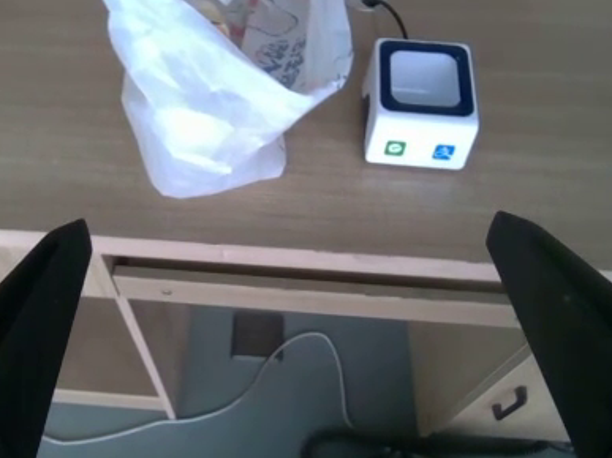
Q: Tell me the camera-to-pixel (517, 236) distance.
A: 0.121 m.
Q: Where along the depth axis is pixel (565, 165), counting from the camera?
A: 0.563 m.
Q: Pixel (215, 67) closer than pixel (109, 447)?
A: Yes.
